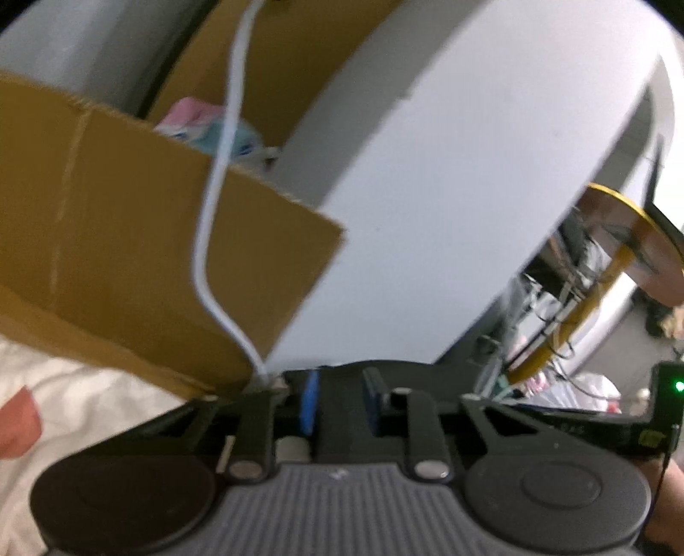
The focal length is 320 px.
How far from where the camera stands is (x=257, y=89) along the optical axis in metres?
0.420

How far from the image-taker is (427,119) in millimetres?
214

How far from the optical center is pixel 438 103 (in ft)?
0.679

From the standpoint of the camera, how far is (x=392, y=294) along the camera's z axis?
0.305 m

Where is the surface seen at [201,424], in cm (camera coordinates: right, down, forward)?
(-3.8, 3.4, 7.8)

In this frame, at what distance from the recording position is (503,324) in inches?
16.29

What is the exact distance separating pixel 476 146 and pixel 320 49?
1.151ft

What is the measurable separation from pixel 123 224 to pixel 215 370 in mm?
169

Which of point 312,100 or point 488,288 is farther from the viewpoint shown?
point 312,100

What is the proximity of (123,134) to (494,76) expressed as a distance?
29.9 cm

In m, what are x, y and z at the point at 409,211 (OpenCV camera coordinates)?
(0.060, -0.077, 0.258)

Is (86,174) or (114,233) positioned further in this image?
(114,233)

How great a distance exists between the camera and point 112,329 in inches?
10.08

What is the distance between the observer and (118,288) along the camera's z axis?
234 mm

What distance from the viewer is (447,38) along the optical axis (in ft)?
0.628

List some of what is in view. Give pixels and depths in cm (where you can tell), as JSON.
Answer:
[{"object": "black garment", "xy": [411, 372]}, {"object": "cardboard box", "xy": [128, 240], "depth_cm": 21.1}, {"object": "white cable", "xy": [214, 205]}]

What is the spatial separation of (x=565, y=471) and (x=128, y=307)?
0.314 m

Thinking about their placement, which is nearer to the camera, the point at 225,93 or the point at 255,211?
the point at 255,211
